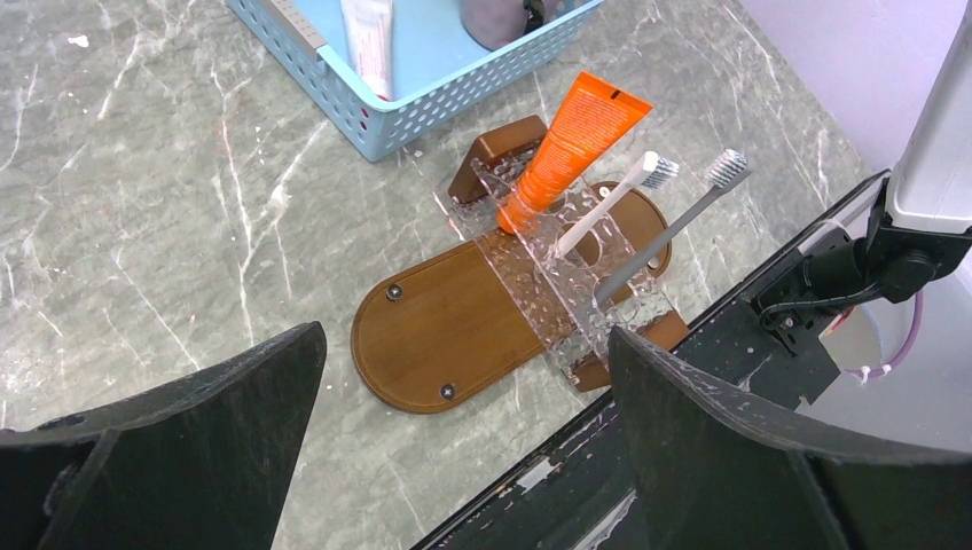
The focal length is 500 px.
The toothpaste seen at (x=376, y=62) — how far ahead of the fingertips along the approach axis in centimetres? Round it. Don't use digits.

Thirty-two centimetres.

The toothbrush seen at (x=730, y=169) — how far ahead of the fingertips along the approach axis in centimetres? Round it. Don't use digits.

Twelve centimetres.

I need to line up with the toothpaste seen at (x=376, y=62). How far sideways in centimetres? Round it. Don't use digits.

Left: nine centimetres.

